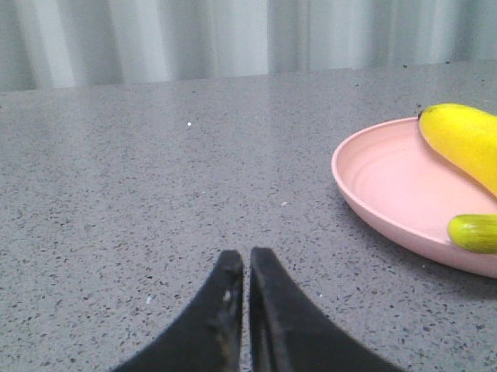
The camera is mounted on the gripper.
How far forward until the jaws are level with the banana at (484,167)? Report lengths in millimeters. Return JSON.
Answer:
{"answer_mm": 168}
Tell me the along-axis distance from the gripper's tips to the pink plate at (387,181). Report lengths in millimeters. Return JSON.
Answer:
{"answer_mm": 203}
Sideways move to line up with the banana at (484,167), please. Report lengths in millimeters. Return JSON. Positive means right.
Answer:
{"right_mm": 156}
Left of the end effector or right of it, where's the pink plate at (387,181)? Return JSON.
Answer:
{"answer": "right"}
